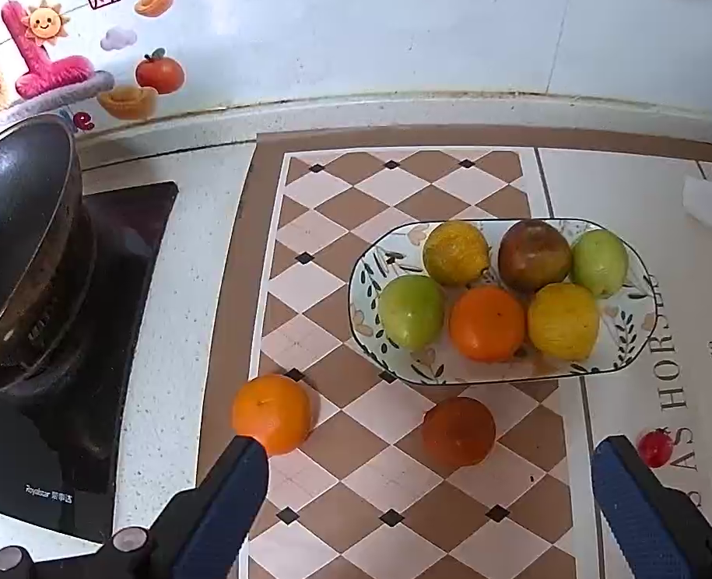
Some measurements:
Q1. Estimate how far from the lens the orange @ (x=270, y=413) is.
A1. 0.348 metres.

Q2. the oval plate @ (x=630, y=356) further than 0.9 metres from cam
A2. No.

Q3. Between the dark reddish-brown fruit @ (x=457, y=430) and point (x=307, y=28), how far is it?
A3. 0.410 metres.

